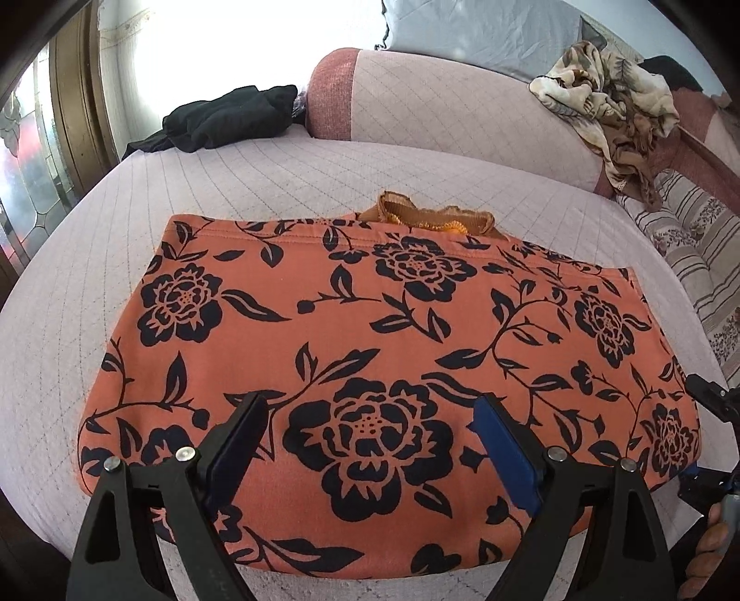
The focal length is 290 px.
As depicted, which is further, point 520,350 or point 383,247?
point 383,247

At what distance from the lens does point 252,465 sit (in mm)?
108

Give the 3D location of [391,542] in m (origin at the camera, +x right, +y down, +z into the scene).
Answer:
(0.009, 0.092, 0.089)

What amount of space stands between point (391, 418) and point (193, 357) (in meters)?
0.11

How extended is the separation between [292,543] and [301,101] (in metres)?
0.69

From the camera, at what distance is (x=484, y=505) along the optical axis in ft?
0.32

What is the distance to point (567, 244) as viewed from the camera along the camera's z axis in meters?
0.30

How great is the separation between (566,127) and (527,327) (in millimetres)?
612

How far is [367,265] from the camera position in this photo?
0.20 meters

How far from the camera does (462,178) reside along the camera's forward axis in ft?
1.25

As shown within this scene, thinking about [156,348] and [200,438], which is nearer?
[200,438]

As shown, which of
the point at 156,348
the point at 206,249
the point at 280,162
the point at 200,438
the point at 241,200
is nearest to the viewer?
the point at 200,438

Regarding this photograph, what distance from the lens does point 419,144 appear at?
494 mm

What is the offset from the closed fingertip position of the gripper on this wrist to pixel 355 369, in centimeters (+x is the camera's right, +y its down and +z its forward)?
(-0.7, -0.7, 1.7)

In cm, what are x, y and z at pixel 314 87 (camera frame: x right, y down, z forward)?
(-11.3, -47.6, 44.1)

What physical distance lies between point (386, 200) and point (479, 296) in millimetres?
130

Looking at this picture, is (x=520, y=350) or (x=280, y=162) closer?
(x=520, y=350)

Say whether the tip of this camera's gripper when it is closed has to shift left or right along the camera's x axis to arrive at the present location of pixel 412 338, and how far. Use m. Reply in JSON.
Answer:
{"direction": "right", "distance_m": 0.025}

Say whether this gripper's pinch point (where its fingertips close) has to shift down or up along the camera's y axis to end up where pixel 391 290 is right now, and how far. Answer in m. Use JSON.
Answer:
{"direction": "up", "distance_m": 0.052}

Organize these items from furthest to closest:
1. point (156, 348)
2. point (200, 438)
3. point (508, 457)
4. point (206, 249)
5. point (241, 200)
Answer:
point (241, 200) > point (206, 249) > point (156, 348) > point (200, 438) > point (508, 457)

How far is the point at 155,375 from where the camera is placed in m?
0.13

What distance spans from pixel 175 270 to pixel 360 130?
1.530 feet

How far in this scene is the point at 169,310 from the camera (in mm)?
157

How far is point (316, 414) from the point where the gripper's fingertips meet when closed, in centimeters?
2.7

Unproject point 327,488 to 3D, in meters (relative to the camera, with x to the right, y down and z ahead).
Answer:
(-0.018, 0.073, 0.105)

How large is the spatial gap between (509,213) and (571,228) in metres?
0.12

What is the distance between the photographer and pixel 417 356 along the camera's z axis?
155mm
